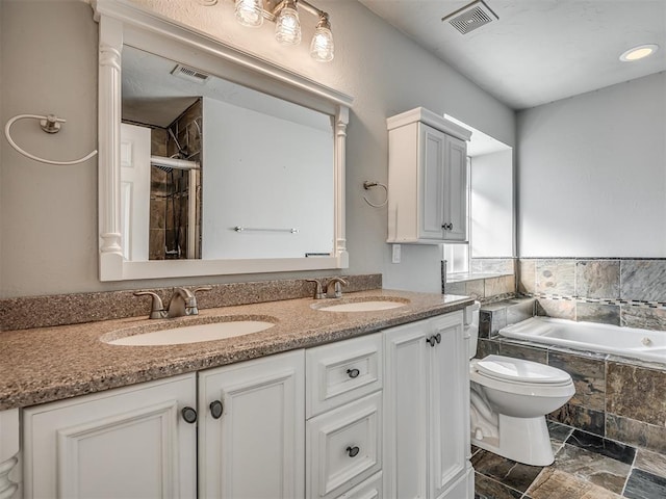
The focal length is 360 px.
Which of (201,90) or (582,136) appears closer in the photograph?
(201,90)

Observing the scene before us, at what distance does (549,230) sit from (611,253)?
1.68ft

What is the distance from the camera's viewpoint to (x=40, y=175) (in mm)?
1050

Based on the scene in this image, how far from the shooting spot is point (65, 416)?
0.63 meters

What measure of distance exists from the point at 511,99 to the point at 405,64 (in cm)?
155

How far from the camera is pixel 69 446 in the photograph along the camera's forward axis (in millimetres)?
636

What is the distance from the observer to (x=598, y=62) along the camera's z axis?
263 cm

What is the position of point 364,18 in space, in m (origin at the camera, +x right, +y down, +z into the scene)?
(0.18, -1.31, 2.04)

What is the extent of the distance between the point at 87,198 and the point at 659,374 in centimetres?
286

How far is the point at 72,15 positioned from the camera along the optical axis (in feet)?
3.64

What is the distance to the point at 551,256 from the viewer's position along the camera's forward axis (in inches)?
131

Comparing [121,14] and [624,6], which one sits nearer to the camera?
[121,14]

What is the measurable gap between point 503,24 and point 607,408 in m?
2.41

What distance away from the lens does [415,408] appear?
52.6 inches

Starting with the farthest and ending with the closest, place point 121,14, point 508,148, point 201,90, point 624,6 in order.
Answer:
1. point 508,148
2. point 624,6
3. point 201,90
4. point 121,14

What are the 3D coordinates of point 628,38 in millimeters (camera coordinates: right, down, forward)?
(1919, -1370, 2334)

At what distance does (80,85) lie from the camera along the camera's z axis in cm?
112

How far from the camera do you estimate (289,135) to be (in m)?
1.69

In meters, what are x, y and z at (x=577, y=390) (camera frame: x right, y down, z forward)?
(1.55, 0.90, 2.28)

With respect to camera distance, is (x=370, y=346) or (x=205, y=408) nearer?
(x=205, y=408)

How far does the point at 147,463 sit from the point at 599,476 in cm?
217

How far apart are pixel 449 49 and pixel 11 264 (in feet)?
8.65

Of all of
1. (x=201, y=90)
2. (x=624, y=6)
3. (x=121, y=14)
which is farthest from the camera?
(x=624, y=6)
